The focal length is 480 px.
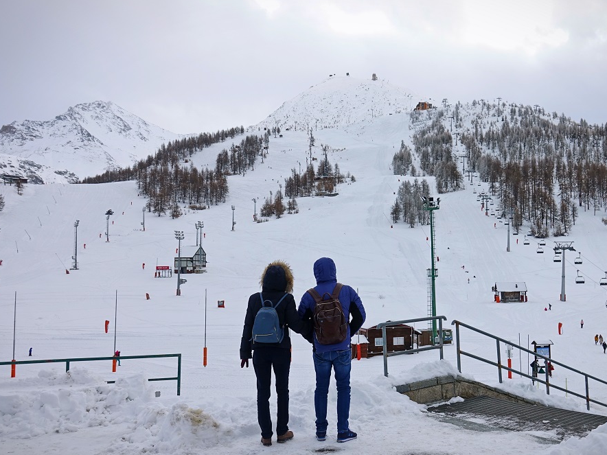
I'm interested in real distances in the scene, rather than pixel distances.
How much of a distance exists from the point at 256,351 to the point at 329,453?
129cm

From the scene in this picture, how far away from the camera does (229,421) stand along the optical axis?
18.9 ft

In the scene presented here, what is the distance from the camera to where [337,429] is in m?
5.27

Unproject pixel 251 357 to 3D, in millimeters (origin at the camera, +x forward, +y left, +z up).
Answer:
(5553, 597, -1507)

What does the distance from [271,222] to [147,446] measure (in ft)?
245

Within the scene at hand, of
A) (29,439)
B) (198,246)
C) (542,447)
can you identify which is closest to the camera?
(542,447)

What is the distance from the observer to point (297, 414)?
5.93m

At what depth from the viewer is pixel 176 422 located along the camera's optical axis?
5364 millimetres

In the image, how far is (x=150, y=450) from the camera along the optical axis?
200 inches

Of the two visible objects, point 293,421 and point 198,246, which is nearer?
point 293,421

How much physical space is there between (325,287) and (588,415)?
16.8 ft

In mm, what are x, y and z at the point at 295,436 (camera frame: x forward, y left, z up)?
(5441, 88, -2396)

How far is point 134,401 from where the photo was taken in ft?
21.3

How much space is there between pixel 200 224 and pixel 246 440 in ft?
202

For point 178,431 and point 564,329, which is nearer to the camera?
point 178,431

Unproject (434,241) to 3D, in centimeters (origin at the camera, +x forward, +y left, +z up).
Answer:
(6364, -1779, -199)

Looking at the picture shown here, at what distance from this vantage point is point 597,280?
1821 inches

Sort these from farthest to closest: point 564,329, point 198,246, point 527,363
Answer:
1. point 198,246
2. point 564,329
3. point 527,363

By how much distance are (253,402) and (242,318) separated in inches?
1132

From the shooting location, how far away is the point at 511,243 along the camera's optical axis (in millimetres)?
63162

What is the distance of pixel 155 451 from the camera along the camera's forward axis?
5068 mm

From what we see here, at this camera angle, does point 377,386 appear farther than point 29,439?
Yes

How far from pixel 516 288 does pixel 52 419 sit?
41221mm
